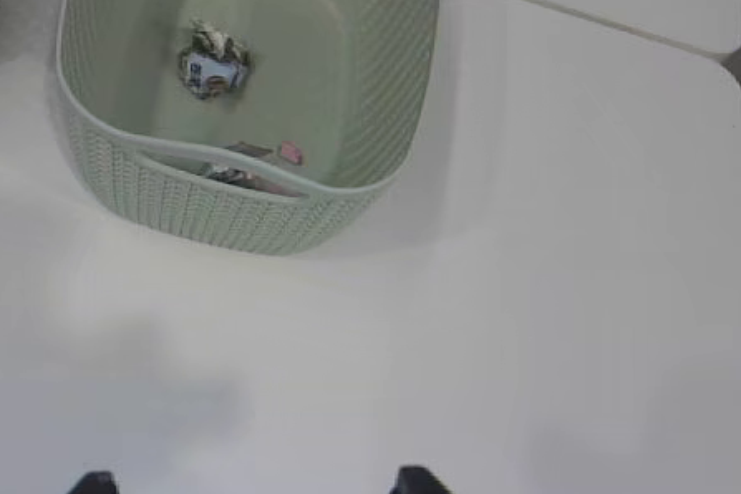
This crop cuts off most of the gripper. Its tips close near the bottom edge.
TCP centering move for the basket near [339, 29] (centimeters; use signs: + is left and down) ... -5.8, -3.3
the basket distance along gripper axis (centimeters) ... 38.9
